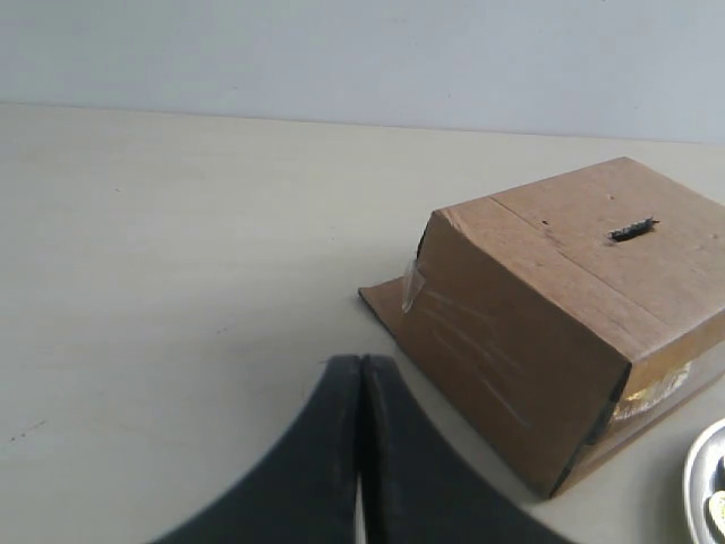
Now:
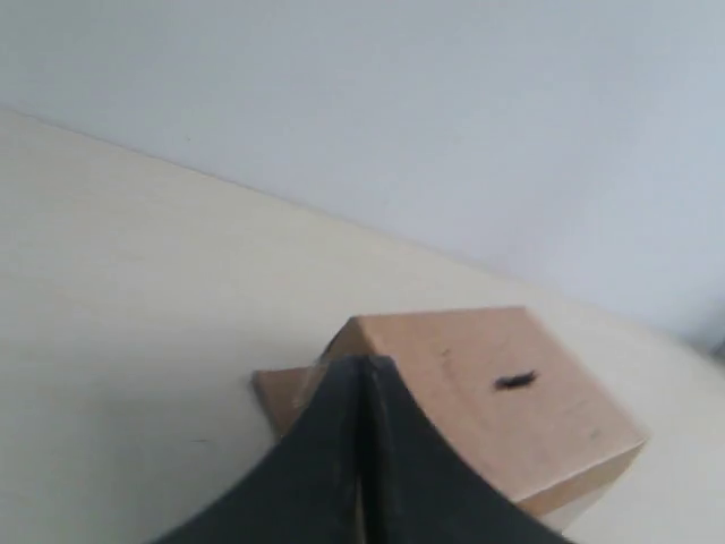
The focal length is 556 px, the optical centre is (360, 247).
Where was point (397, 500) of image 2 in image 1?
on the gripper
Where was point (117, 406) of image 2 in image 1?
[239, 347]
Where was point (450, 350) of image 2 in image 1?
[551, 217]
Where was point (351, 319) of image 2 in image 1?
[434, 212]
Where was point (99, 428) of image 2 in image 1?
[228, 370]
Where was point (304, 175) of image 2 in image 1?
[359, 91]
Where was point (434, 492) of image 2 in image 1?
on the gripper
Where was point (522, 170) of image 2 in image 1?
[595, 13]
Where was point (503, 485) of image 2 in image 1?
[640, 335]
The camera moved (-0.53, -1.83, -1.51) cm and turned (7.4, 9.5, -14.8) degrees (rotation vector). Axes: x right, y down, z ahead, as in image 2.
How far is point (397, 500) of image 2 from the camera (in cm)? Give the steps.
Same point in image 1: it moves with the camera, so can't triangulate
Depth by eye ≈ 6.7 cm
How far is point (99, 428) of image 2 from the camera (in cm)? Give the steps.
Same point in image 1: (228, 370)
Lens distortion: small
Corrected for the turn = (228, 370) rotated by (-7.4, -9.5, 14.8) degrees = (80, 403)
Shift in y = 403 − 428 = -25 px
Pixels from centre = 403 − 247 = 156 px
Depth = (focal length × move down − pixels from centre × move ahead) ÷ shift = (556 × (-1.83) − 156 × (-1.51)) ÷ (-25) = (-1017.48 − (-235.56)) ÷ (-25) = -781.92 ÷ (-25) = 31.3 cm
